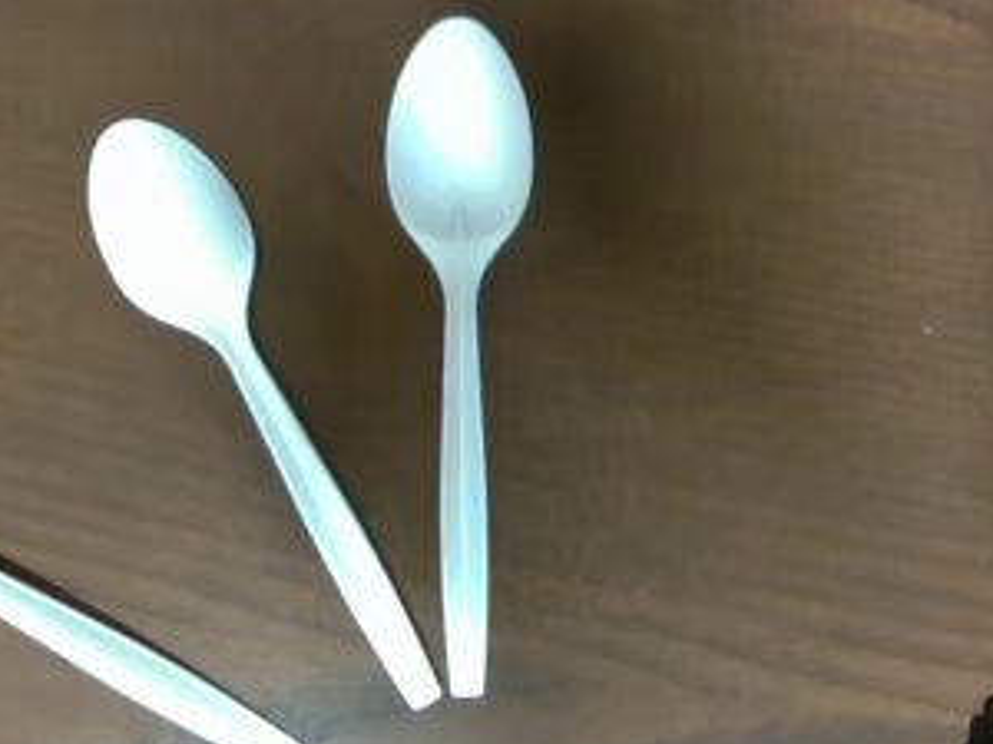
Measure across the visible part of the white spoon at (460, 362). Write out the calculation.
True size ≈ 17.0 cm
Edge pixels: (460, 18), (460, 696)
Size in the image = 696 - 18 = 678 px
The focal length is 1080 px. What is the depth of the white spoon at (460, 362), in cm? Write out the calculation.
Depth = focal length × true size / size in the image = 1080 × 17.0 / 678 = 27.1 cm
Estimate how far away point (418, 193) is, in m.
0.273
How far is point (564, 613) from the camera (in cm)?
26.3
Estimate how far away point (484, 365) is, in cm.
27.3
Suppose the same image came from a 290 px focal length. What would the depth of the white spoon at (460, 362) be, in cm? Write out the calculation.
Depth = focal length × true size / size in the image = 290 × 17.0 / 678 = 7.3 cm
